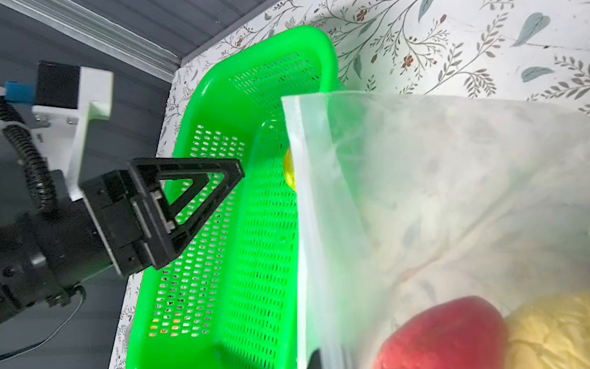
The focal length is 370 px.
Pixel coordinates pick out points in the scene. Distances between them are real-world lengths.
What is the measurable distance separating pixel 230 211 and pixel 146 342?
16.5cm

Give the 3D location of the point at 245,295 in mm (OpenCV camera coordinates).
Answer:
(-57, 123, 467)

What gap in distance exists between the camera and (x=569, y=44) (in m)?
0.253

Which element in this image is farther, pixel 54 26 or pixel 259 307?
pixel 54 26

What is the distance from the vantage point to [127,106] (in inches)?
32.58

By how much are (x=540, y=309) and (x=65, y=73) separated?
318 millimetres

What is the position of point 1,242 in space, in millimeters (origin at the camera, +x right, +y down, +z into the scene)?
(-181, 33, 256)

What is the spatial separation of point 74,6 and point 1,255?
0.660 metres

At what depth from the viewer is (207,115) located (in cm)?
49.1

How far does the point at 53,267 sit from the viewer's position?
26.2 cm

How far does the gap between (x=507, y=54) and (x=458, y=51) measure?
4.6cm

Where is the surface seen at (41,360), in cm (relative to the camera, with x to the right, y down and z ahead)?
(-42.3, 27.7, 70.3)

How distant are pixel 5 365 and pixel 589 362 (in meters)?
0.811

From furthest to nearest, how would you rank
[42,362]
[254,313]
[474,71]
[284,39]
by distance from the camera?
[42,362] → [254,313] → [284,39] → [474,71]

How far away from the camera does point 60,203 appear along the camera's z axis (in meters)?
0.272

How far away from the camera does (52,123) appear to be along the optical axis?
0.881 feet

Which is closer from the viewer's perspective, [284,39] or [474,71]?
[474,71]

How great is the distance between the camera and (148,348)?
1.458 ft

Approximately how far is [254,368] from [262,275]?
0.092 meters

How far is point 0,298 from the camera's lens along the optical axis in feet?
0.835

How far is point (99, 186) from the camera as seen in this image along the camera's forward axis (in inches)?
9.96

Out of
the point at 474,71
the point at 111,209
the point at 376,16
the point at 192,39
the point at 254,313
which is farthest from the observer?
the point at 192,39

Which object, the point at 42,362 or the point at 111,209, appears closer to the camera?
the point at 111,209
